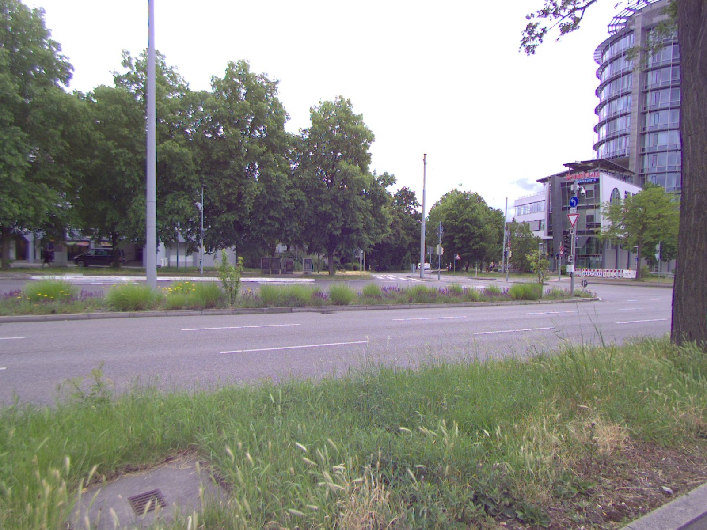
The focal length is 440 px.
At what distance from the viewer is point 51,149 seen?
24569 mm

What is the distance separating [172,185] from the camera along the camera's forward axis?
30.4 m

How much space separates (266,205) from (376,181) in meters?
9.71

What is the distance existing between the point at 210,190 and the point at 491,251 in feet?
145

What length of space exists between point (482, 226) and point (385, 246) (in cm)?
1911

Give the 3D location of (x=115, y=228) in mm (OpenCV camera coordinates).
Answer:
(-20226, -2977, 35987)

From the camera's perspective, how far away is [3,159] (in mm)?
22399

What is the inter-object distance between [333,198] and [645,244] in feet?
161

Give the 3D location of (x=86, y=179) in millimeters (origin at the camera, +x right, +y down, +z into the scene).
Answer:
(-17944, -5520, 28396)

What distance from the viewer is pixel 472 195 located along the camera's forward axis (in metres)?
63.5

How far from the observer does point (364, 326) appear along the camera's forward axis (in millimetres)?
10697

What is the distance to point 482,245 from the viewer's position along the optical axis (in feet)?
205

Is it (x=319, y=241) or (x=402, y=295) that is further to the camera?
(x=319, y=241)

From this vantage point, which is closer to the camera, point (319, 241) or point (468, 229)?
point (319, 241)

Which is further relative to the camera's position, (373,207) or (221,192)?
(373,207)

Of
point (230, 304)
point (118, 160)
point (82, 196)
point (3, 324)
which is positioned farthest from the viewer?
point (82, 196)

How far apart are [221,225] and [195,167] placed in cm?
446

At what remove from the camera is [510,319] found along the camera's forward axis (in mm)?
13107

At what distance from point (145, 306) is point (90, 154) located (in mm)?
19883

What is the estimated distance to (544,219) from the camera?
239ft

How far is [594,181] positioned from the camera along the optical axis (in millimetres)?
67904

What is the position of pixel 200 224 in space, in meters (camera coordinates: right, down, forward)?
(-12.29, -3.11, 34.37)

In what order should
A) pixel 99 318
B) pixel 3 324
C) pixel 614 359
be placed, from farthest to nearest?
pixel 99 318 > pixel 3 324 > pixel 614 359
